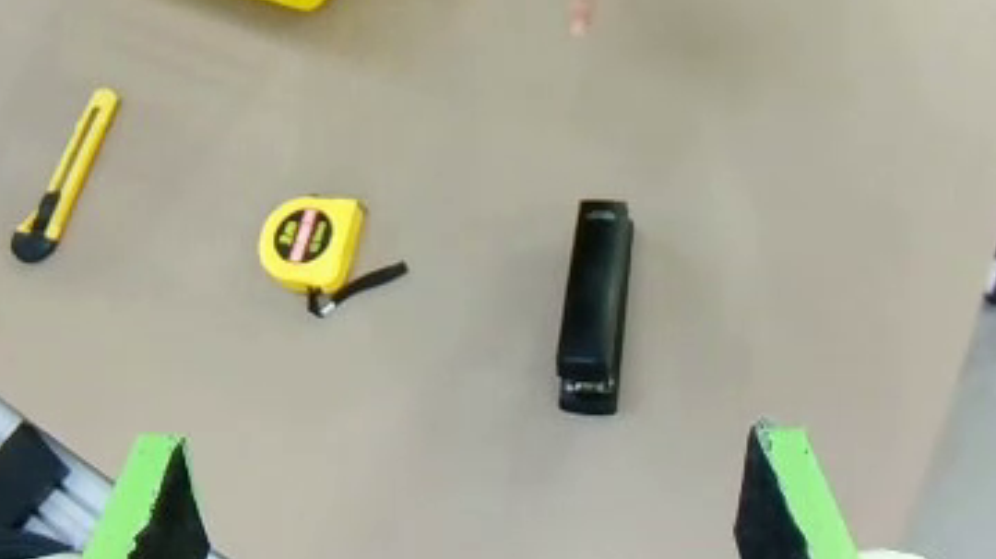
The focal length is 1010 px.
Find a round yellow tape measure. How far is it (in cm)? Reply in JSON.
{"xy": [308, 244], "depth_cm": 61.1}
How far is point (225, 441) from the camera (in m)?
0.573
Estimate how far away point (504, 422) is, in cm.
54.9
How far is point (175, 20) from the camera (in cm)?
76.5
